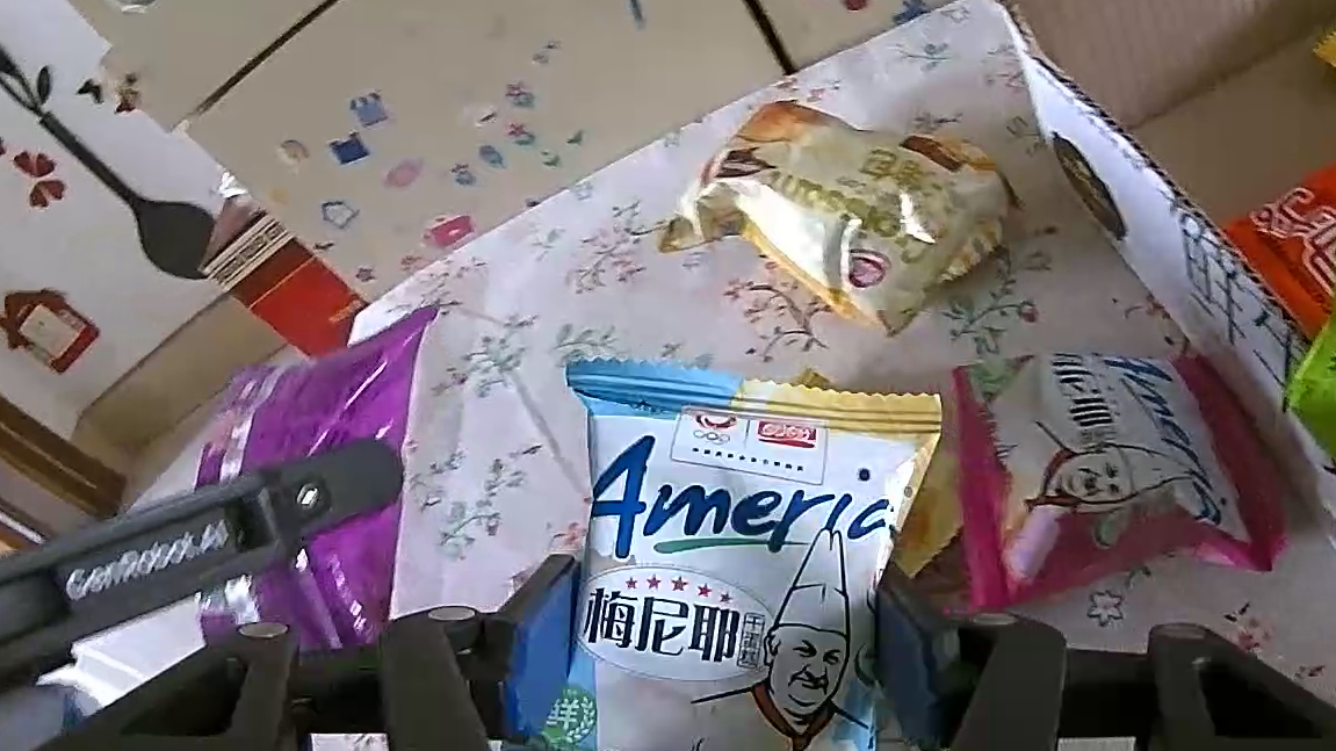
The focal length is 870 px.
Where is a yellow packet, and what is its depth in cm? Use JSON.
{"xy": [865, 215], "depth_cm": 25.5}
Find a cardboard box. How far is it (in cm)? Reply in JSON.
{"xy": [1175, 6], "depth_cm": 22.6}
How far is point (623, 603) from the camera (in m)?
0.130
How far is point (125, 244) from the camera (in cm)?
94.0
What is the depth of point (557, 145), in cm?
40.8
